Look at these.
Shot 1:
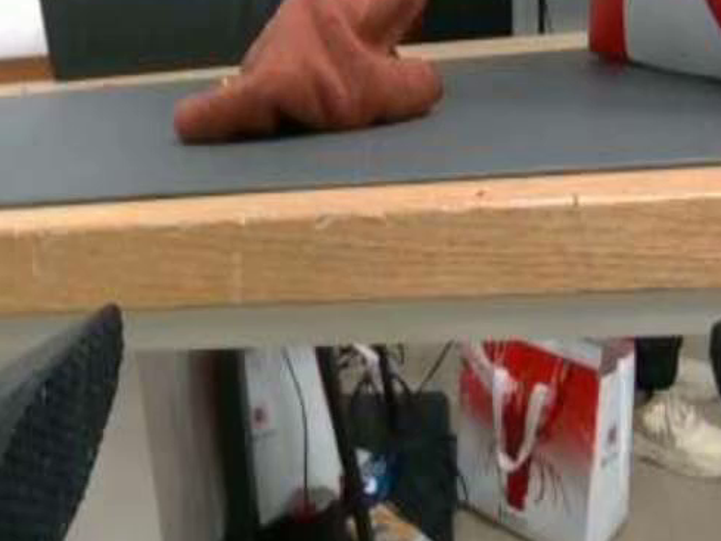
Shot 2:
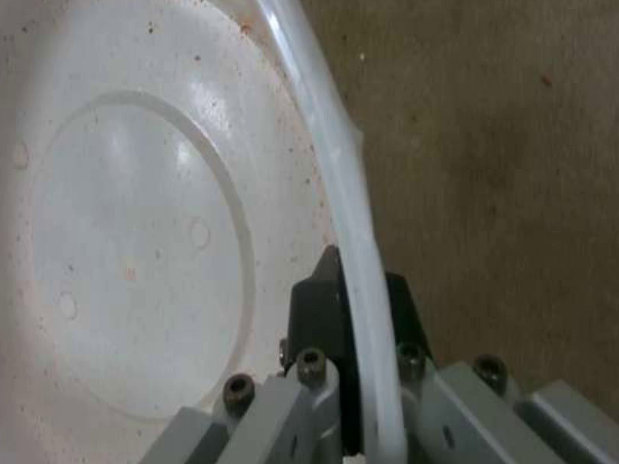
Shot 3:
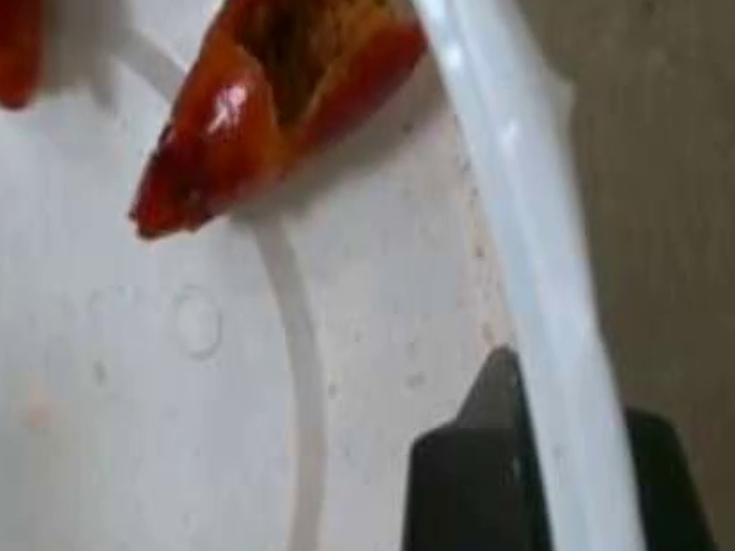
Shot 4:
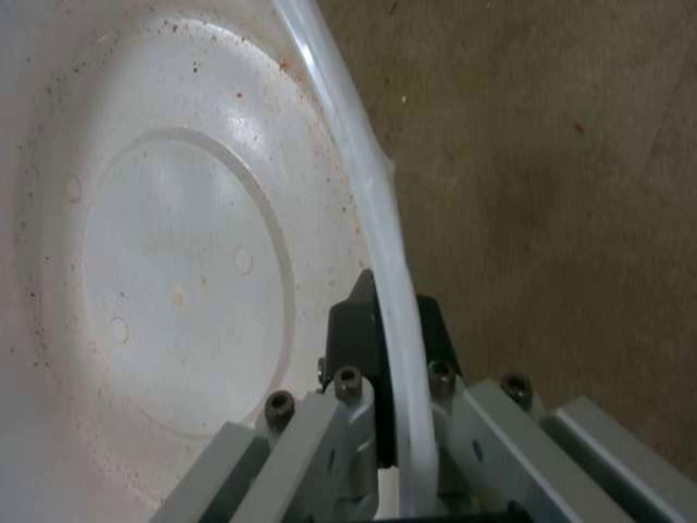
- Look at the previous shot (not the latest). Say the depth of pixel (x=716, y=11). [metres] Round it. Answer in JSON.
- {"answer_m": 0.66}
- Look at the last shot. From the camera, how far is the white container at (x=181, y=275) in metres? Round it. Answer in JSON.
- {"answer_m": 0.20}
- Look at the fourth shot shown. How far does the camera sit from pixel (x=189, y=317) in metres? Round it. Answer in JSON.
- {"answer_m": 0.20}
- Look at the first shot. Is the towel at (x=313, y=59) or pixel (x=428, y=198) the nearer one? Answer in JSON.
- {"answer": "pixel (x=428, y=198)"}
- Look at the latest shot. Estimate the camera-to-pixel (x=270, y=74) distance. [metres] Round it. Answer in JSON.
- {"answer_m": 0.16}
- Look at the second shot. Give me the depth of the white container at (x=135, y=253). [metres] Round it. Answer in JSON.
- {"answer_m": 0.19}
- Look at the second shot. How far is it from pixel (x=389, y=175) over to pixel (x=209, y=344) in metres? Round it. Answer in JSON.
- {"answer_m": 0.53}
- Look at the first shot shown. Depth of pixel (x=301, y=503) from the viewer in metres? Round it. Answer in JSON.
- {"answer_m": 1.27}
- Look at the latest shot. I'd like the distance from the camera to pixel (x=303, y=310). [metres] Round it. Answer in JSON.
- {"answer_m": 0.18}
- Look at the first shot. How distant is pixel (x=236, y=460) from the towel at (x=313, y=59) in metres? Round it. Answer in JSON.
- {"answer_m": 0.93}
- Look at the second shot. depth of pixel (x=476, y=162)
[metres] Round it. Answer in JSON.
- {"answer_m": 0.62}
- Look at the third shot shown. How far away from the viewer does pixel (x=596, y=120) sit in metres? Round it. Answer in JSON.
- {"answer_m": 0.71}
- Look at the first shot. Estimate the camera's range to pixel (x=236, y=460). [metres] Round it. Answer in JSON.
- {"answer_m": 1.17}
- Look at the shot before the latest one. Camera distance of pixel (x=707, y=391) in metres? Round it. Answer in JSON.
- {"answer_m": 0.72}
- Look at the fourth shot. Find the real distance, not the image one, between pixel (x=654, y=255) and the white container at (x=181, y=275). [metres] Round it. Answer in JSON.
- {"answer_m": 0.68}
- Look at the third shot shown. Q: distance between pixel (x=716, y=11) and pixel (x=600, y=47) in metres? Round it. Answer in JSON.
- {"answer_m": 0.09}
